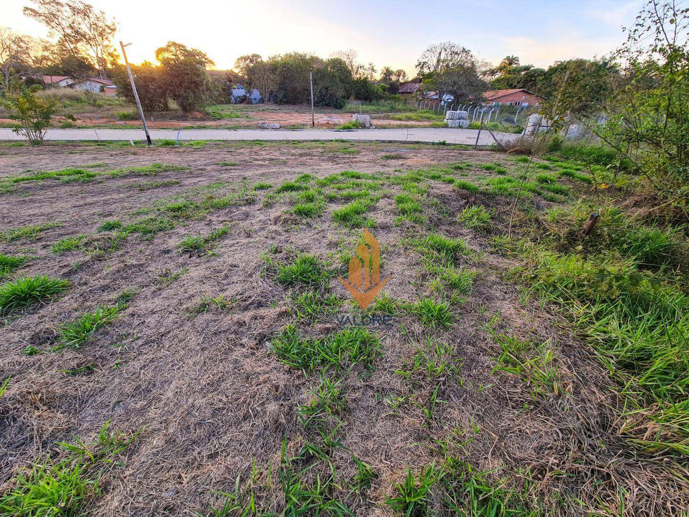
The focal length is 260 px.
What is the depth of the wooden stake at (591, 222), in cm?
282.2
